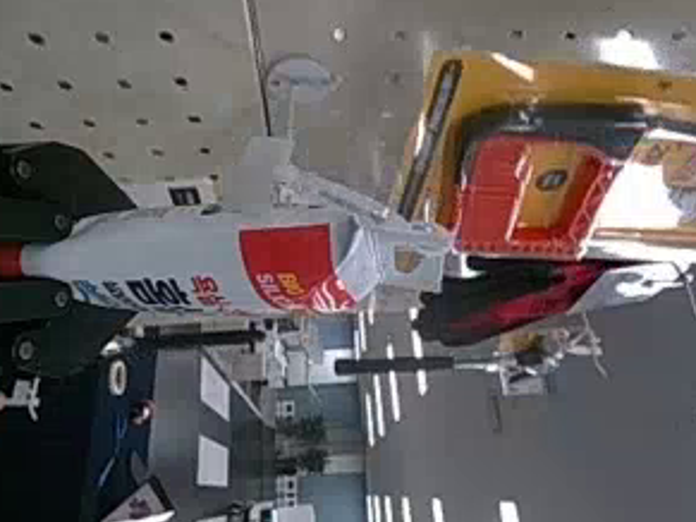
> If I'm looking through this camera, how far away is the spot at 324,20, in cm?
24.2 cm or so.
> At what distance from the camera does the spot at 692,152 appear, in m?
The spot at 692,152 sits about 0.224 m away.
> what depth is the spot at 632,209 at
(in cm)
It's roughly 25.9 cm from the lens.
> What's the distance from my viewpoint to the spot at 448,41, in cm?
Maybe 25.8 cm.
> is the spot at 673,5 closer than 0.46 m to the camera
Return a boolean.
True
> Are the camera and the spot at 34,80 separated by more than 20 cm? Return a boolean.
True
